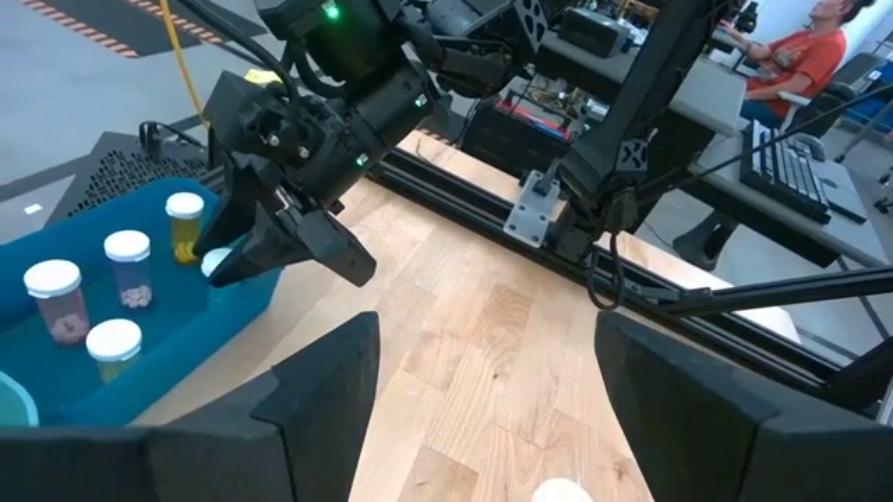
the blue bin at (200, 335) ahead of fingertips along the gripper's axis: 16.9 centimetres.
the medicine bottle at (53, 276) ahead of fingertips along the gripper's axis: 16.1 centimetres.
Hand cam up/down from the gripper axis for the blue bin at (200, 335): Down.
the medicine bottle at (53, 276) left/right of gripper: Left.
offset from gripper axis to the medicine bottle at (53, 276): Left: 25.9 centimetres and down: 5.3 centimetres.
